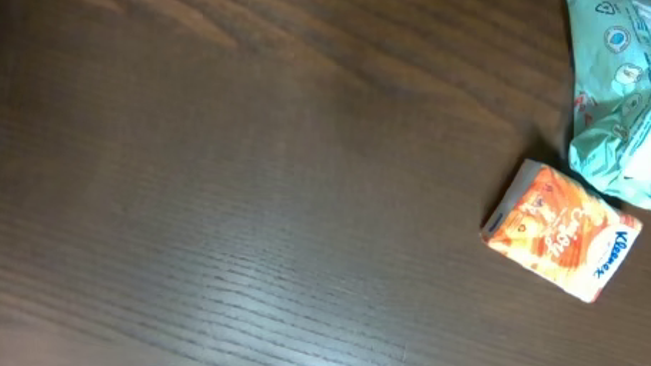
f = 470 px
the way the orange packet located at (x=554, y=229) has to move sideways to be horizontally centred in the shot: left.
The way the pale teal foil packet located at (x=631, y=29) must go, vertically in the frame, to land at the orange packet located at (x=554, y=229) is down.
